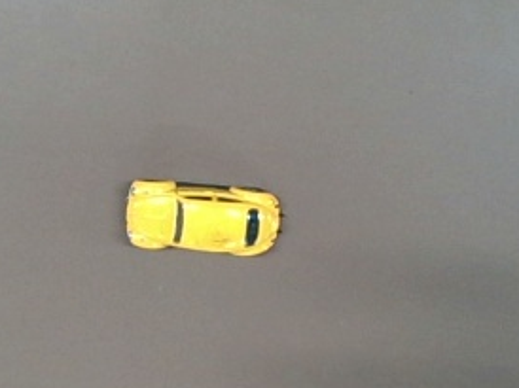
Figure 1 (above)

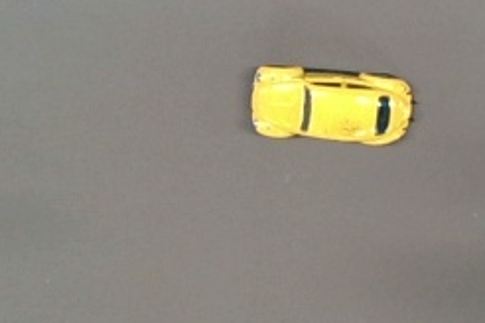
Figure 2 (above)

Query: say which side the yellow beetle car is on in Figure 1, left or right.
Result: Left.
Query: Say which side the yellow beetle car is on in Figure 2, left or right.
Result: Right.
